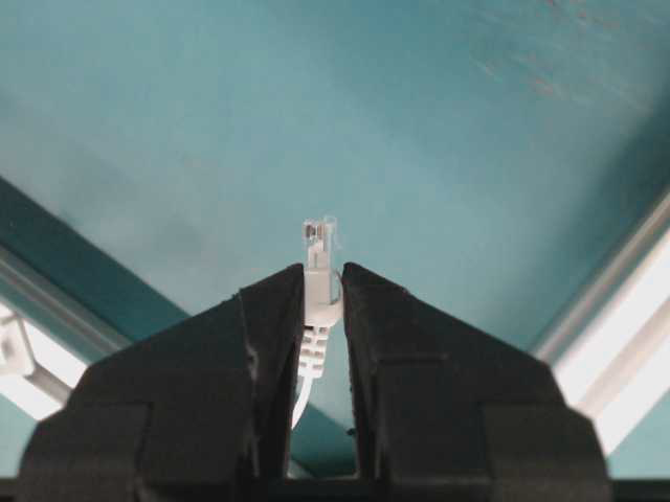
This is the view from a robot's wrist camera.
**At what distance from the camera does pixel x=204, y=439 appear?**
7.2 cm

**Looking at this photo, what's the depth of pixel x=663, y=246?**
20.0 cm

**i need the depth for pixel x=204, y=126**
24.1 cm

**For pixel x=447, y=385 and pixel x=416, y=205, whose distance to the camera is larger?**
pixel x=416, y=205

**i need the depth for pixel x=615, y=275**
21.3 cm

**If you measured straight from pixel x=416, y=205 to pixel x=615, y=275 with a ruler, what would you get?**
6.8 cm

